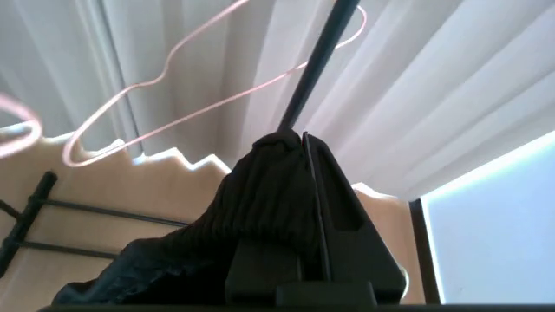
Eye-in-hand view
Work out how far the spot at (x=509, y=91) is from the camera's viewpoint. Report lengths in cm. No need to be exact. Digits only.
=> 82
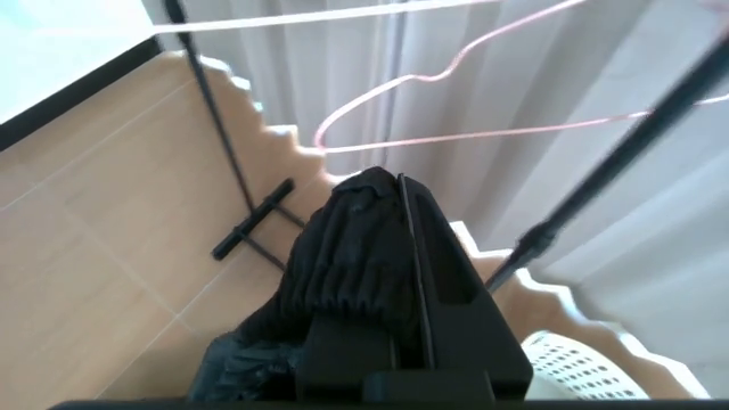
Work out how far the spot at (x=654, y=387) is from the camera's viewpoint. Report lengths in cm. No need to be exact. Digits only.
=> 113
